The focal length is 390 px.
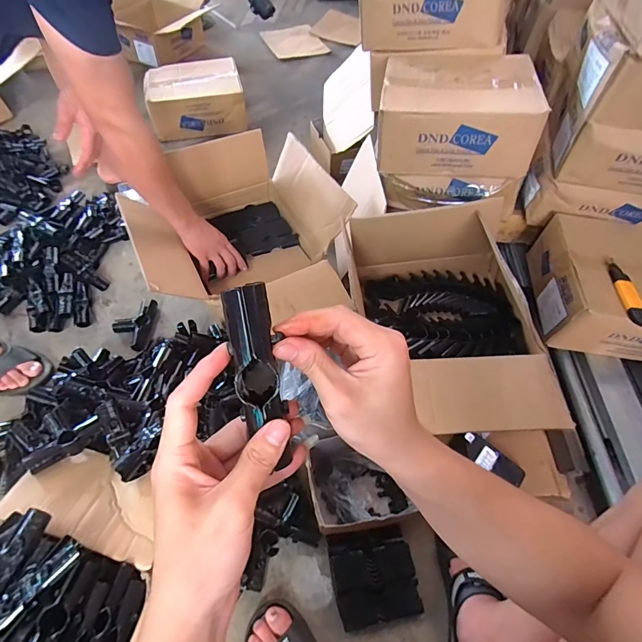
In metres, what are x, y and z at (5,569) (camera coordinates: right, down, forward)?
(-0.421, 0.331, 0.526)

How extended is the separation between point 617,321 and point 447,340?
13.11 inches

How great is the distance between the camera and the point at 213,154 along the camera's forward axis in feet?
3.250

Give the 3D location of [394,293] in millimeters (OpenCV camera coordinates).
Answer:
(168, -63, 896)

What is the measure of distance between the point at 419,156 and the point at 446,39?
336mm

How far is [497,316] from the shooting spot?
792 millimetres

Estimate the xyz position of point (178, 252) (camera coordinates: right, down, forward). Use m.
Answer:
(-0.325, -0.156, 0.897)

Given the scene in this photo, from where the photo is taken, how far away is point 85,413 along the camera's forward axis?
0.727m

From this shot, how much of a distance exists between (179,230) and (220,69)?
0.900 m

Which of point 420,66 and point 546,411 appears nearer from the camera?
point 546,411

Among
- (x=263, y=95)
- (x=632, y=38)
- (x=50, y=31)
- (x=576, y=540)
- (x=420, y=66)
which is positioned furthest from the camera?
(x=263, y=95)

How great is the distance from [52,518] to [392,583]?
528 mm

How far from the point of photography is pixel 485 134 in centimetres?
80.3

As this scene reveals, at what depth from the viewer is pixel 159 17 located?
203.6 centimetres

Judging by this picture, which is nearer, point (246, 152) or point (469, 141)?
point (469, 141)

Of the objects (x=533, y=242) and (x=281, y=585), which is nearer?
(x=281, y=585)

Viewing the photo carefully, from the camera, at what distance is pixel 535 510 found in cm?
31.9

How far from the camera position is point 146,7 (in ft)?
6.563

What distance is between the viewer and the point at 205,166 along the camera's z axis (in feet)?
3.260

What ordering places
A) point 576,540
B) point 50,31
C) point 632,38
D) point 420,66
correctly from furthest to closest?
point 420,66 → point 632,38 → point 50,31 → point 576,540

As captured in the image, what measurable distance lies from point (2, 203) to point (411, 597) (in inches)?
57.12

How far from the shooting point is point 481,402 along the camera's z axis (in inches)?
25.34

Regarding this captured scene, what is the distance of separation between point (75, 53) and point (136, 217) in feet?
1.061
